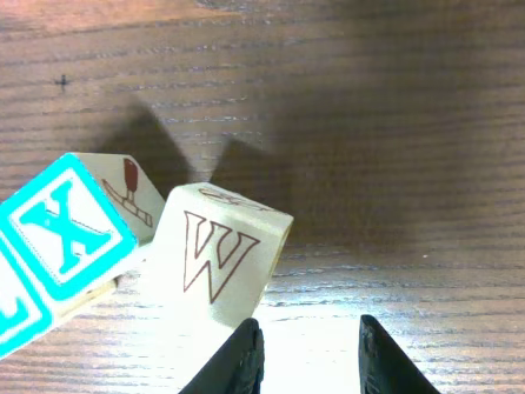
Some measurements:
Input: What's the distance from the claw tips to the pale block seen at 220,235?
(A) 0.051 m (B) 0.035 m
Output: B
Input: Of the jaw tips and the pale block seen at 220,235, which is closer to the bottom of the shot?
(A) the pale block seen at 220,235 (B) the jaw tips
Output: B
